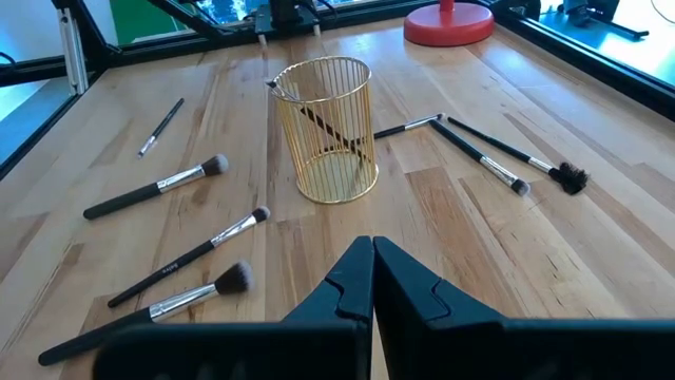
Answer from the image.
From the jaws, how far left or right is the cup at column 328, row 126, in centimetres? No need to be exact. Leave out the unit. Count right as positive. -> -2
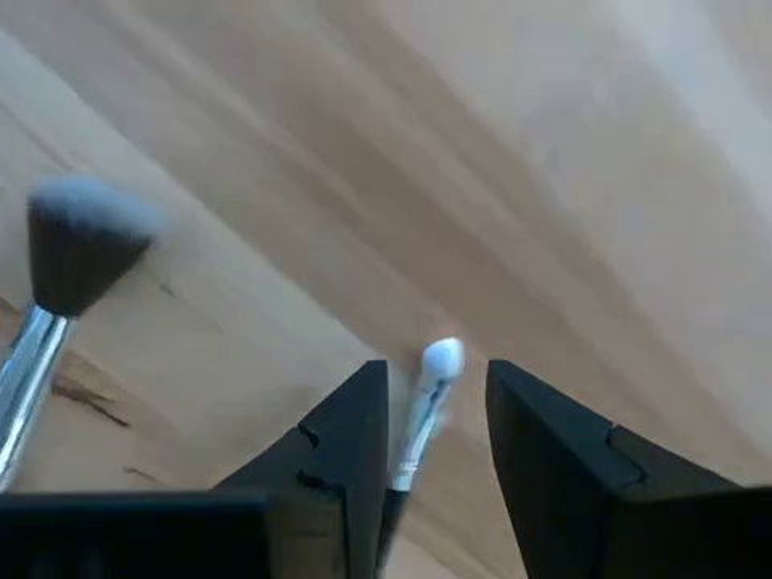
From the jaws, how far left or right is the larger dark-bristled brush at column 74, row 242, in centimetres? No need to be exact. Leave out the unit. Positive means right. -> -7
